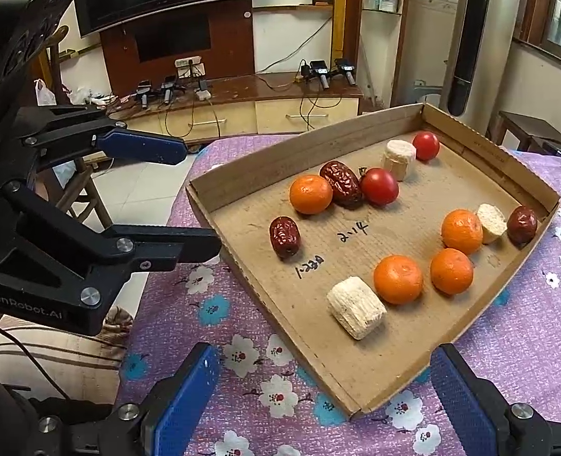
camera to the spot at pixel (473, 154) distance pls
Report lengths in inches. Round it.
12 in
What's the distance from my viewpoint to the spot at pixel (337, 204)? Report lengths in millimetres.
264 mm
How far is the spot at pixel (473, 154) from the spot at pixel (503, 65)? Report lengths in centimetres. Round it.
174 cm
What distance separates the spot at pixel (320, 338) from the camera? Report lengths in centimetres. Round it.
19 cm
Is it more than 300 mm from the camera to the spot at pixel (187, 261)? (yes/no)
no
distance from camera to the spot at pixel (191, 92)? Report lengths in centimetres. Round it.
178 cm
